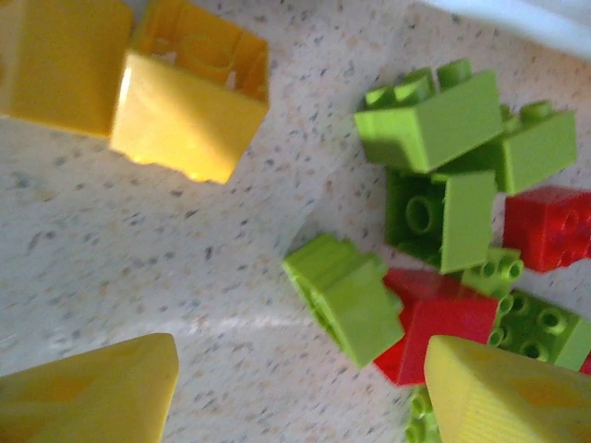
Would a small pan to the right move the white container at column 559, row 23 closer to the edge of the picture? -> No.
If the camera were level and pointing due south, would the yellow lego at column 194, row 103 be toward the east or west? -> East.
